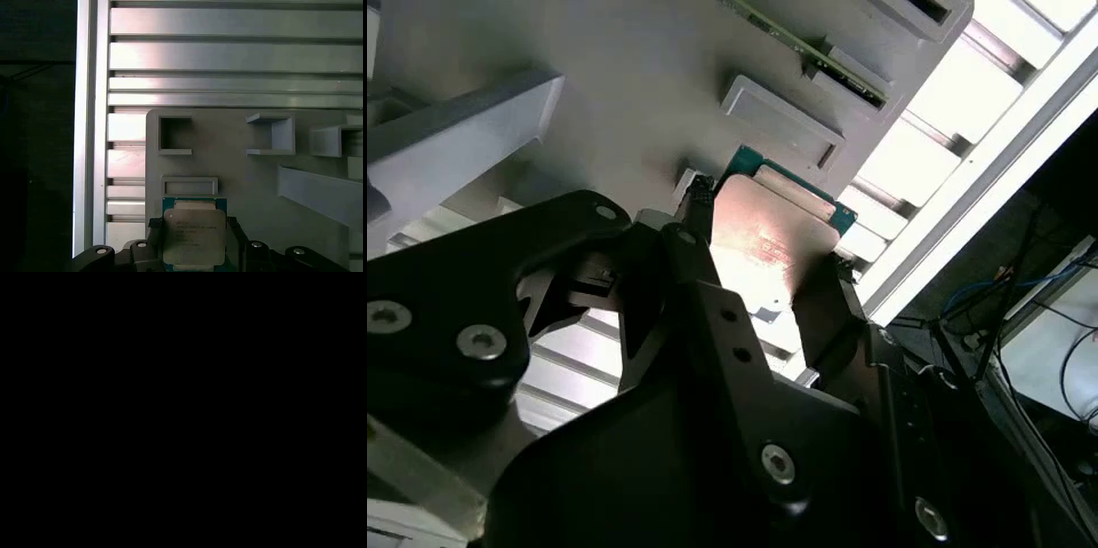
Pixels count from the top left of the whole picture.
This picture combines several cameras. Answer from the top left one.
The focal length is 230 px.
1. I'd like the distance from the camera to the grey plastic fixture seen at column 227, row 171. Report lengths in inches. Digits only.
9.4
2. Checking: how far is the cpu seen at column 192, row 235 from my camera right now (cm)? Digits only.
15.1
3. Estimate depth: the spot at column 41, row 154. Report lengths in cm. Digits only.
106.7
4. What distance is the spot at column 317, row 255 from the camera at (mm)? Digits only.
103
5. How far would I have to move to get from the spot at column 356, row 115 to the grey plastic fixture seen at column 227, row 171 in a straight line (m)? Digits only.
0.158
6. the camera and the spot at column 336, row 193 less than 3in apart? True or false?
False.
